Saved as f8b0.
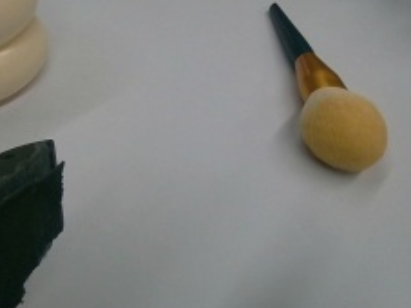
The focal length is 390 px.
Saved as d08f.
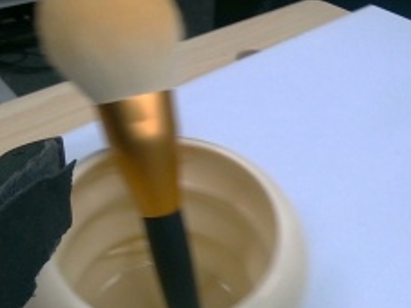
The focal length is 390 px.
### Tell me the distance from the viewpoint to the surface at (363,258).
Its depth is about 25.3 cm.

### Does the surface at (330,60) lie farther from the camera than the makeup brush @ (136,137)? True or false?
true

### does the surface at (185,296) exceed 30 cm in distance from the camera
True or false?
false

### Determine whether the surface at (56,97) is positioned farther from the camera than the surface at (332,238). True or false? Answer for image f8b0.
true

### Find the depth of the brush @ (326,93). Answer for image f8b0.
Roughly 21.6 cm from the viewpoint.

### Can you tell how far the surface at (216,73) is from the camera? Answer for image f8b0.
I'd say 27.4 cm.

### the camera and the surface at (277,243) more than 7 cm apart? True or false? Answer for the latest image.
true

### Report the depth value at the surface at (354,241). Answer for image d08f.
That's 26.2 cm.

